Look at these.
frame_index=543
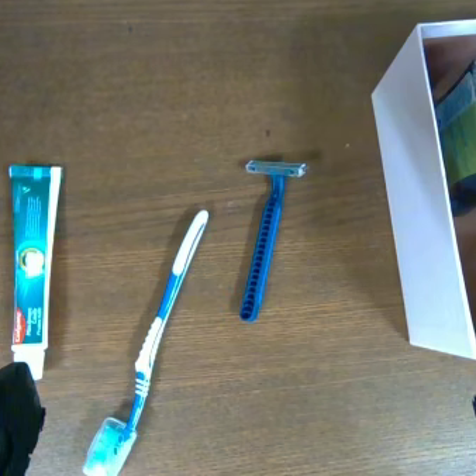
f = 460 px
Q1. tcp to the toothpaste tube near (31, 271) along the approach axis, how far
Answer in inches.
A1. 7.2in

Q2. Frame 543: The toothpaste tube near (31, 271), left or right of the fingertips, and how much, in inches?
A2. left by 6.0in

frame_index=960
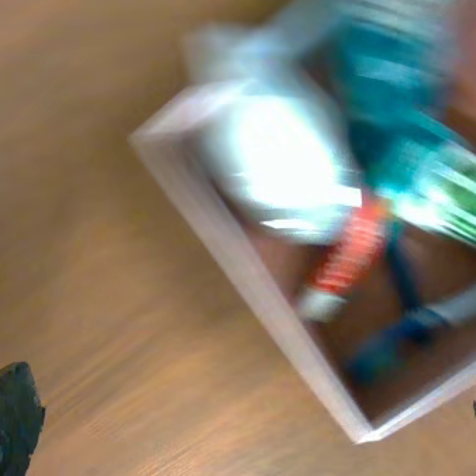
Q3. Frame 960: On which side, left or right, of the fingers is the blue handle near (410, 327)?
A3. right

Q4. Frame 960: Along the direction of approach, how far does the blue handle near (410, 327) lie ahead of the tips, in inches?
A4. 6.8in

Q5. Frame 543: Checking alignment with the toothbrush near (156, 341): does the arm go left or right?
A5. left

